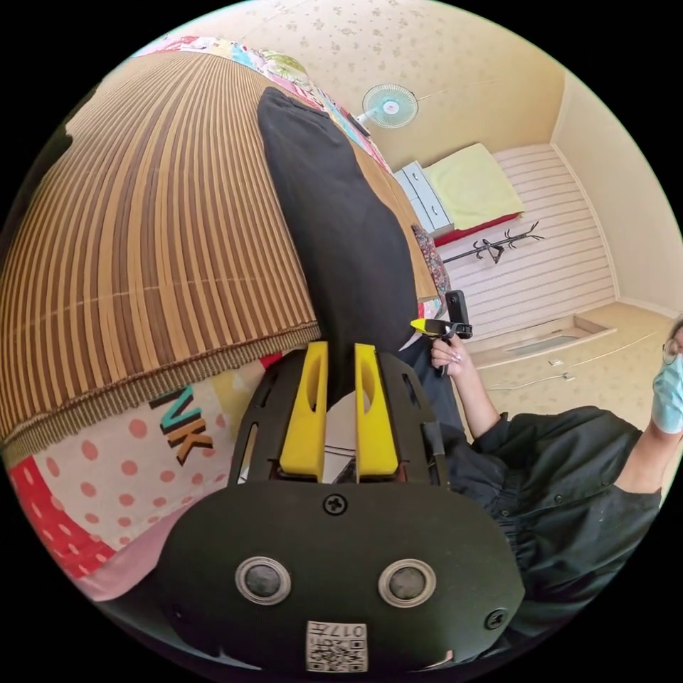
[request] Distance from camera: which is greater, the surface at [206, 400] or the surface at [509, 341]?
A) the surface at [509, 341]
B) the surface at [206, 400]
[reply] A) the surface at [509, 341]
[request] So how far away from us is the surface at [440, 215] in this picture?
A) 129cm
B) 190cm
[reply] B) 190cm
[request] How far is the surface at [182, 386] from me, looking through this camera?
A) 4cm
B) 10cm
C) 2cm
D) 21cm
[reply] B) 10cm
[request] Along the viewing direction, how far away is the coat rack at [498, 245]?
A) 545cm
B) 909cm
C) 327cm
D) 196cm
[reply] D) 196cm
